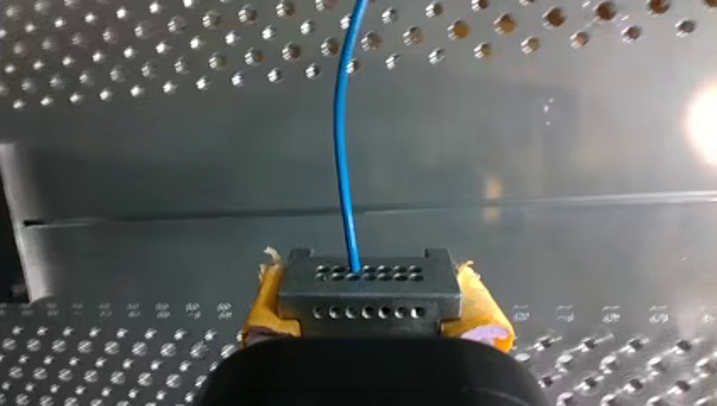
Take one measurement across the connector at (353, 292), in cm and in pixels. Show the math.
Actual size ≈ 4.0 cm
Edges: (279, 292), (459, 292)
Apparent size = 459 - 279 = 180 px
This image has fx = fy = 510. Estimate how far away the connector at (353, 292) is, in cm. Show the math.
Distance = focal length * actual size / apparent size = 510 * 4.0 / 180 = 11.3 cm
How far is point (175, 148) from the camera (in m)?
0.274
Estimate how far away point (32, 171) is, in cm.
30.1
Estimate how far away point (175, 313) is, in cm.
29.6
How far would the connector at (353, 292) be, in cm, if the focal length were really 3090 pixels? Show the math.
Distance = focal length * actual size / apparent size = 3090 * 4.0 / 180 = 68.7 cm
